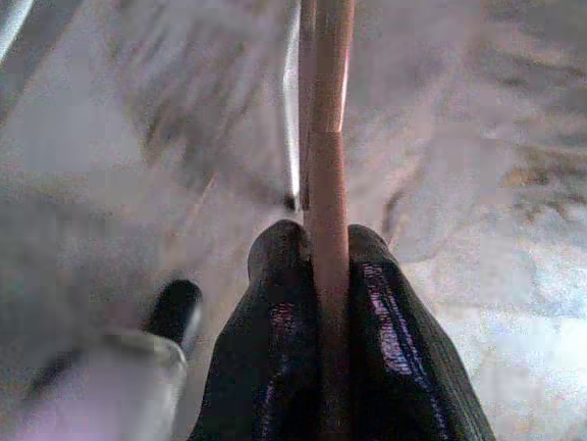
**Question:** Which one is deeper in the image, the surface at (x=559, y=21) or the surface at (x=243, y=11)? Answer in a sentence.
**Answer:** For the surface at (x=243, y=11) versus the surface at (x=559, y=21), the deeper object is the surface at (x=559, y=21).

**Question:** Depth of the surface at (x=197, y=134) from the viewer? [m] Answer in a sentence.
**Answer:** The surface at (x=197, y=134) is at a depth of 0.657m.

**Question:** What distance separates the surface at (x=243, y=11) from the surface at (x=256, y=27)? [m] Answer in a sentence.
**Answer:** The surface at (x=243, y=11) and the surface at (x=256, y=27) are 0.034m apart.

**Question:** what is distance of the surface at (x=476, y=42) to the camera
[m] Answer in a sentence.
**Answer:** The estimated depth of the surface at (x=476, y=42) from the camera is 0.818m.

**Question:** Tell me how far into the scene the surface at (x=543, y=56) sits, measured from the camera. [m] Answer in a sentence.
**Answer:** The surface at (x=543, y=56) lies at roughly 0.858m from the camera.

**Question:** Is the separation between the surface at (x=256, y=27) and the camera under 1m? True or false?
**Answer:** true

